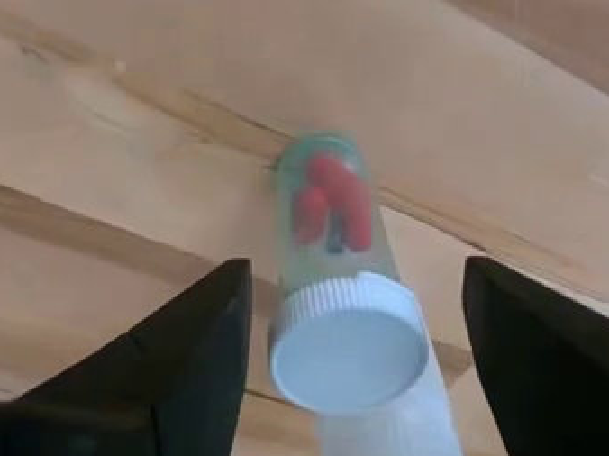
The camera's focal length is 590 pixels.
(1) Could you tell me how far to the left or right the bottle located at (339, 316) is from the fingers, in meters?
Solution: Best guess: 0.006 meters left.
